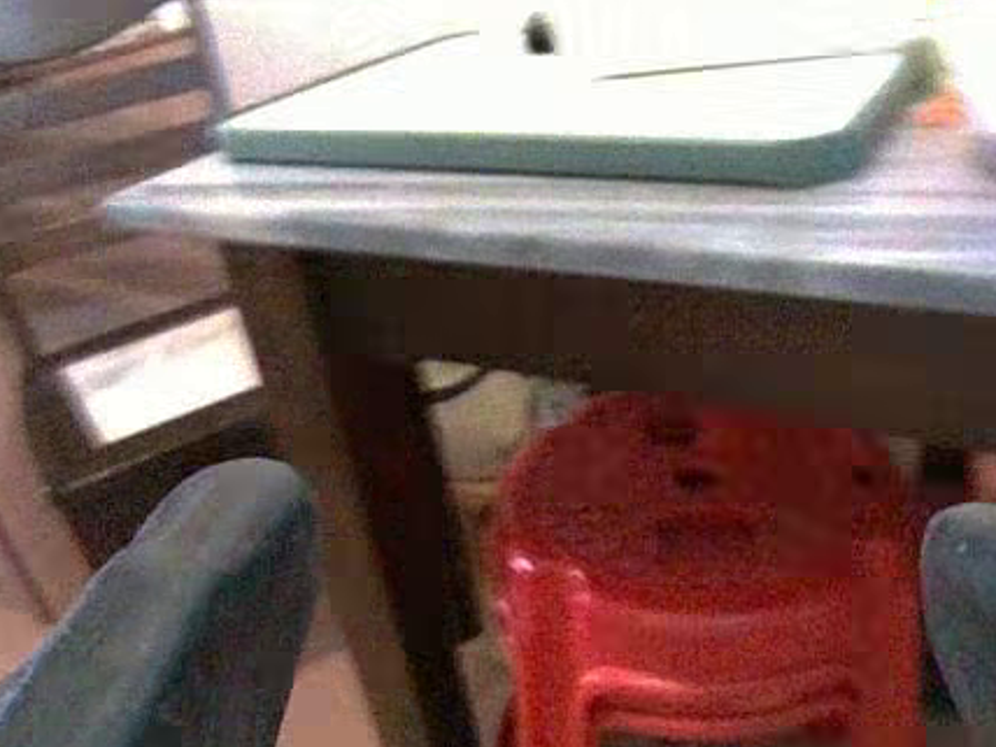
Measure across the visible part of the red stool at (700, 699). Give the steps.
Physical size ≈ 28.8 cm
Edges: (512, 709), (918, 688)
Size in pixels = √((918 − 512)² + (709 − 688)²) = 407 px
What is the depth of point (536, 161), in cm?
46.8
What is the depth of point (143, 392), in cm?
101.9
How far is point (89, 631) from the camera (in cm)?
6.8
